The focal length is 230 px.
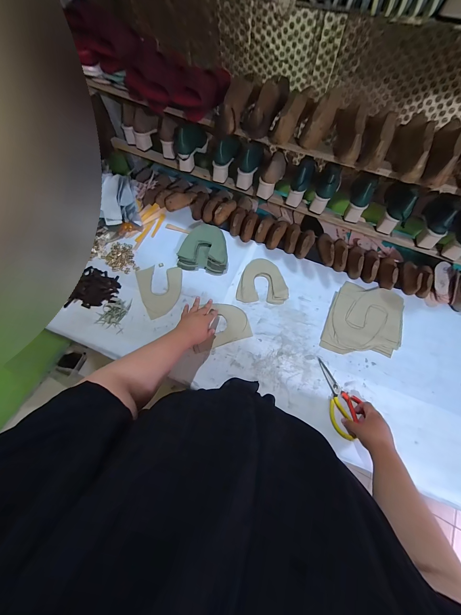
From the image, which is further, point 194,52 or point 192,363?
point 194,52

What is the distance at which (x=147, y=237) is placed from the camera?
89.7 centimetres

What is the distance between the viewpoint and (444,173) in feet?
1.758

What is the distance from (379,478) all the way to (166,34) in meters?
1.511

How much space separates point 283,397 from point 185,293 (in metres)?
0.448

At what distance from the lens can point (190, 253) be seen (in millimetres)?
829

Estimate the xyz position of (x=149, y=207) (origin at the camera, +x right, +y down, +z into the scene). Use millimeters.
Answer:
(-322, -397, 925)

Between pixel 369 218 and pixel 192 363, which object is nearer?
pixel 192 363

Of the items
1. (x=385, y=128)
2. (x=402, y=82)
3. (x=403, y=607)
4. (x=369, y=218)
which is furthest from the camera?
(x=369, y=218)

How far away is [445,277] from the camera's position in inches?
31.52

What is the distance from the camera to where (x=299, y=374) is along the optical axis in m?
0.682

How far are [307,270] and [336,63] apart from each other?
0.638m

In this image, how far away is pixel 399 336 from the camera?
0.723 m

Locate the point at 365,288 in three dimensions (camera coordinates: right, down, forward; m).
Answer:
(0.462, -0.066, 0.795)

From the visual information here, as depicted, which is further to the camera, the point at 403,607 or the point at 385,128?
the point at 385,128

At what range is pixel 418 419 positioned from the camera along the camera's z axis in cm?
63.6

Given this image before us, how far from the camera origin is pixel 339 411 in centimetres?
63.8

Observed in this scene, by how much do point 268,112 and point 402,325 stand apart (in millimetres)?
741

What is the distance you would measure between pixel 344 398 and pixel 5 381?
1448 mm

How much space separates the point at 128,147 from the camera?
3.119 ft

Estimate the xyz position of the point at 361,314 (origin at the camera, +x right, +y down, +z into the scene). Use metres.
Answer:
(0.424, 0.022, 0.753)

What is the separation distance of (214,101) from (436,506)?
2.066 m

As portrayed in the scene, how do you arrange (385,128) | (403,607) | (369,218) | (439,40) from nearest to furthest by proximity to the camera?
1. (403,607)
2. (385,128)
3. (439,40)
4. (369,218)
